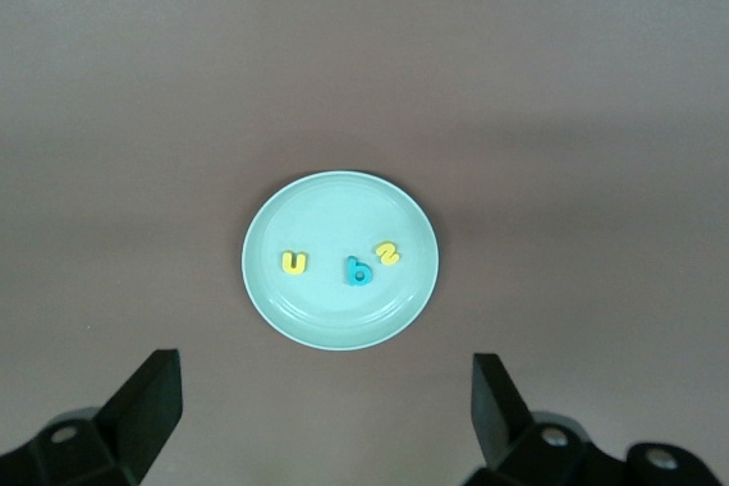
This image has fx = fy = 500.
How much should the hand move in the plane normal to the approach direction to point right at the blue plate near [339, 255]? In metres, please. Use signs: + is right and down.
-0.011, 0.056
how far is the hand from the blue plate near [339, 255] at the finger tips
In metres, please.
0.355
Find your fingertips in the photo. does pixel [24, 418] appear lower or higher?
lower
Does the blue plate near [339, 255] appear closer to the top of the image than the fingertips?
yes
